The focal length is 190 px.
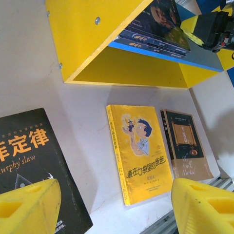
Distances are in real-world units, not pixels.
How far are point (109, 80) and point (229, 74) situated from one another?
0.503 m

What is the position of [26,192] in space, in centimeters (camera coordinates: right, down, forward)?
(-3.6, 3.0, 7.5)

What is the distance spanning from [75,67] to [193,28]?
25.7 cm

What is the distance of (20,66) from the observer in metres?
0.334

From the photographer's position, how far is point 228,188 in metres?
0.683

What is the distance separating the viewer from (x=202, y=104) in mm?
784

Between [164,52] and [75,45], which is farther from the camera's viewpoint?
[164,52]

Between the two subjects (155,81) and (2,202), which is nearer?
(2,202)

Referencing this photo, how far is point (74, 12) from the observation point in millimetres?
336

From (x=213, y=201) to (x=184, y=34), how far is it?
16.38 inches

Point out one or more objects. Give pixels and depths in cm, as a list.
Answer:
- black book (10, 151): 26.5 cm

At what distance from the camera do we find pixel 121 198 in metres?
0.378

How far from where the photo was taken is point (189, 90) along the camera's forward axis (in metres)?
0.787

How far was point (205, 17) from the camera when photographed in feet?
1.256

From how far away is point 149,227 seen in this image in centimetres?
39.9

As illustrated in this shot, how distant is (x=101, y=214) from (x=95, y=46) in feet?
0.941

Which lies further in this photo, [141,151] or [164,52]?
[141,151]

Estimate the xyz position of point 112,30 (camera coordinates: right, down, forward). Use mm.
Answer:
(-6, -122, 269)
